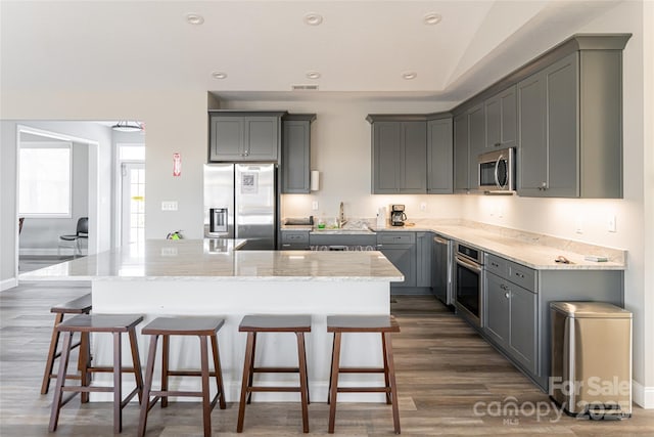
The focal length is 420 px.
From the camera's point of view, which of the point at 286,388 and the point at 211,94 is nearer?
the point at 286,388

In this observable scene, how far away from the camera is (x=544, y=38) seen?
3.34m

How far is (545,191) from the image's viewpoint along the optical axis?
3.23 metres

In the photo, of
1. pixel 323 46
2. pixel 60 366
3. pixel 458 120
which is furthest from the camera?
pixel 458 120

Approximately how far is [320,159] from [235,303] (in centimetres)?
365

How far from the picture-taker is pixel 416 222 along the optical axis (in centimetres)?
598

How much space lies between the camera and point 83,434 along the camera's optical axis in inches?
91.4

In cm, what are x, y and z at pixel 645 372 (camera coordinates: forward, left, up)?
(264, -202, -97)

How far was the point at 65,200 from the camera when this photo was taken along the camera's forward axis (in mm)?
8898

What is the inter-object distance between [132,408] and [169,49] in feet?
11.6

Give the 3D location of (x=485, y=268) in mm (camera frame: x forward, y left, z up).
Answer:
(3658, -1396, -440)

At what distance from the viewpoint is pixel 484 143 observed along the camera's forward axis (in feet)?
14.4

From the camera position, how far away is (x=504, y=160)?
3.80 metres

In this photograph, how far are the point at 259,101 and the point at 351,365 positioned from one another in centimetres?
419

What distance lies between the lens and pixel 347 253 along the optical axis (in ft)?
10.7

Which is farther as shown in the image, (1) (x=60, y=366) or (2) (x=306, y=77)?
(2) (x=306, y=77)

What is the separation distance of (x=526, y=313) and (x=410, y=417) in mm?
1127

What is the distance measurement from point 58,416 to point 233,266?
129 cm

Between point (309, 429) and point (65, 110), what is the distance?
5000 millimetres

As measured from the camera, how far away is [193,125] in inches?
208

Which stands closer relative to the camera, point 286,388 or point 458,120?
point 286,388

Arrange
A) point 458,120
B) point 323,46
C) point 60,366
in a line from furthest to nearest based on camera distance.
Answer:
point 458,120 → point 323,46 → point 60,366

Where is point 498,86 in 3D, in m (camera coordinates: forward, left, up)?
(3.98, -1.64, 1.26)
